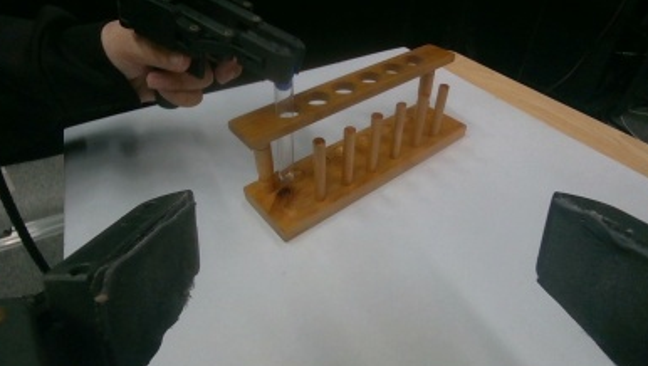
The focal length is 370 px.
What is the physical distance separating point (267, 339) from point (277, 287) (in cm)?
3.9

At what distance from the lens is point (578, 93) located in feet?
4.577

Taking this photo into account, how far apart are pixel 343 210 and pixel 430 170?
4.09 inches

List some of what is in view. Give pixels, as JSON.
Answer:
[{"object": "rack", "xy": [353, 126]}]

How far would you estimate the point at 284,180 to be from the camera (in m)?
0.334

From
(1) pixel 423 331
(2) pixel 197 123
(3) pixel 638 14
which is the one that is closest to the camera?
(1) pixel 423 331

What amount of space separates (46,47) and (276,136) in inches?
7.85

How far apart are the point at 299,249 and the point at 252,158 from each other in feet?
0.441

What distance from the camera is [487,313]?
24.5 cm

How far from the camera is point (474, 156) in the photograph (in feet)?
1.240

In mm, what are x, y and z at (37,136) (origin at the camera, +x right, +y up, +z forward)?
(-269, 43, 345)

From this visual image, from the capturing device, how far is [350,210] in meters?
0.324

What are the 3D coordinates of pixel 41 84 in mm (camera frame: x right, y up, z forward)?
(-229, 80, 298)

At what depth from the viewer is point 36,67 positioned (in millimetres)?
290

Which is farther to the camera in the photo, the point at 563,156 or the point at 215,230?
the point at 563,156

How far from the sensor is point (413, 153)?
14.13 inches

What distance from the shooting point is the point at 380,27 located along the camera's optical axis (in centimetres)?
137.9

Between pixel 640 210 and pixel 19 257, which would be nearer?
pixel 640 210
